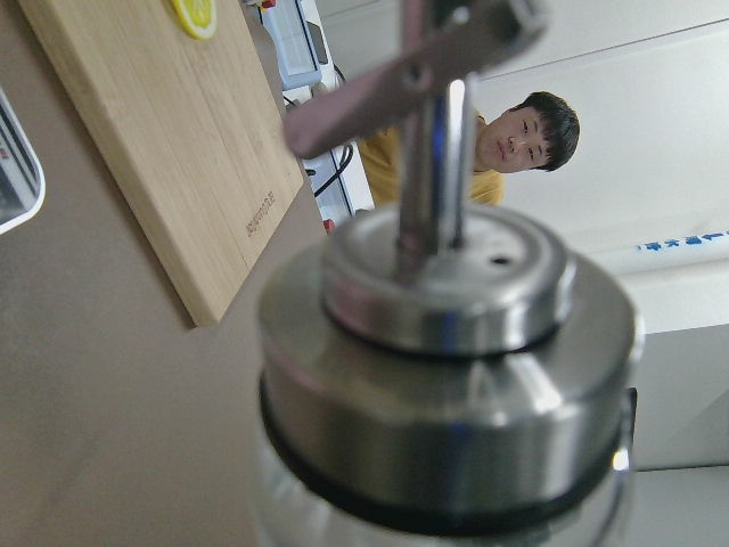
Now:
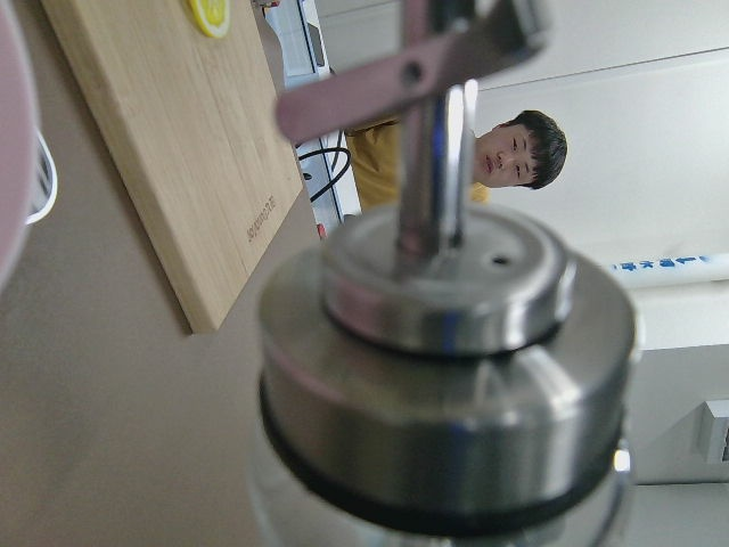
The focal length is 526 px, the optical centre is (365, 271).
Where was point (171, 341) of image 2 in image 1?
[172, 334]
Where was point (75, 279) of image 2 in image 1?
[72, 277]
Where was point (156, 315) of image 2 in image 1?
[156, 310]
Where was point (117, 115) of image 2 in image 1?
[105, 118]
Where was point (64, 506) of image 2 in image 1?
[71, 493]
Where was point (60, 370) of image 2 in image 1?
[61, 364]
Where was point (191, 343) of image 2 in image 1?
[193, 336]
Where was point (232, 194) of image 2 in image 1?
[229, 190]
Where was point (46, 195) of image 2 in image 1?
[34, 195]
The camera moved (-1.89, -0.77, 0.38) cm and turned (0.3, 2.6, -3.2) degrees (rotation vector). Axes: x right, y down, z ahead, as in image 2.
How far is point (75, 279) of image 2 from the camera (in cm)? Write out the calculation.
Match in image 1: (72, 277)
Lens distortion: small
Corrected for the turn = (72, 277) rotated by (-0.3, -2.6, 3.2) degrees = (40, 262)
Shift in x = 40 - 75 = -35 px
Pixels from centre = 40 - 365 = -325 px
Depth = (focal length * move right - pixels from centre * move ahead) / shift = (526 * (-1.89) - (-325) * 0.38) / (-35) = (-994.14 - (-123.5)) / (-35) = -870.64 / (-35) = 24.9 cm
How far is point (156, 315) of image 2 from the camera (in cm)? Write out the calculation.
Match in image 1: (156, 310)
Lens distortion: small
Corrected for the turn = (156, 310) rotated by (-0.3, -2.6, 3.2) degrees = (126, 301)
Shift in x = 126 - 156 = -30 px
Pixels from centre = 126 - 365 = -239 px
Depth = (focal length * move right - pixels from centre * move ahead) / shift = (526 * (-1.89) - (-239) * 0.38) / (-30) = (-994.14 - (-90.82)) / (-30) = -903.32 / (-30) = 30.1 cm
